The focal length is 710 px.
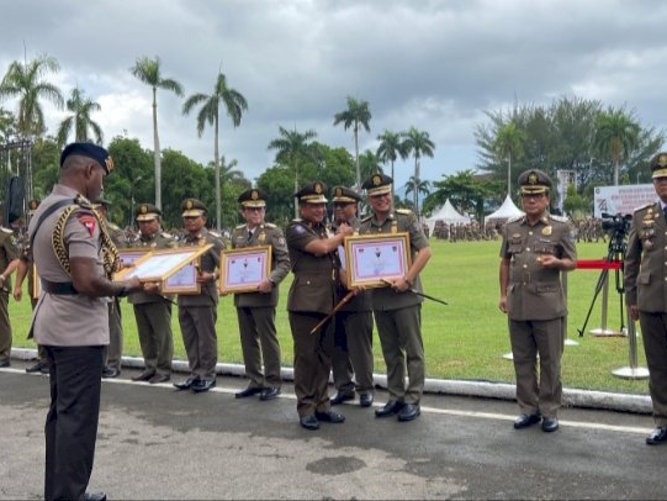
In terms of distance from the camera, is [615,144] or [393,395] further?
[615,144]

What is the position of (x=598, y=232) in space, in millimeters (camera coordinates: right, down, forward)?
(16235, -1095, 43248)

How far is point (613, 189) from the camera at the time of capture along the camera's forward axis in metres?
11.1

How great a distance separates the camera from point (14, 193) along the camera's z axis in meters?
9.61

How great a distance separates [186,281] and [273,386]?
1.45 meters

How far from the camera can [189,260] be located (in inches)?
183

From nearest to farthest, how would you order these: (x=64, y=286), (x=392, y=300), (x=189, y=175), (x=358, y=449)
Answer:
(x=64, y=286), (x=358, y=449), (x=392, y=300), (x=189, y=175)

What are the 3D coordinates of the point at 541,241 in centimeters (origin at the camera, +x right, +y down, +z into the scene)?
(166, -7, 565)

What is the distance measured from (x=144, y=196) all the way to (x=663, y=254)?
172 ft

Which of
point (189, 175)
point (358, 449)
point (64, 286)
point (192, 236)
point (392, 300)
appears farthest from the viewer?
point (189, 175)

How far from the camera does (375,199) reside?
6.16 metres

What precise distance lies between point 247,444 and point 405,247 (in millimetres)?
2036

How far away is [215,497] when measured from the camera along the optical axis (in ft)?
14.0

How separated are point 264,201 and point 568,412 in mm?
3488

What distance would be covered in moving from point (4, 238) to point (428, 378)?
18.5 feet

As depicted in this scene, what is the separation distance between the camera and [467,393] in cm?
656

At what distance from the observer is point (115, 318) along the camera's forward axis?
8.33m

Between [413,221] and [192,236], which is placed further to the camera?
[192,236]

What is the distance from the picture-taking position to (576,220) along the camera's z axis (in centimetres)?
5131

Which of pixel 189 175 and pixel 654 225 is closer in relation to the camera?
pixel 654 225

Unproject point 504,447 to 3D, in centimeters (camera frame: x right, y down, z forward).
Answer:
(122, 140, 505)

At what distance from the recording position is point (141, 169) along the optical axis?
54964mm

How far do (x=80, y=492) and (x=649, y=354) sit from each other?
4014 millimetres
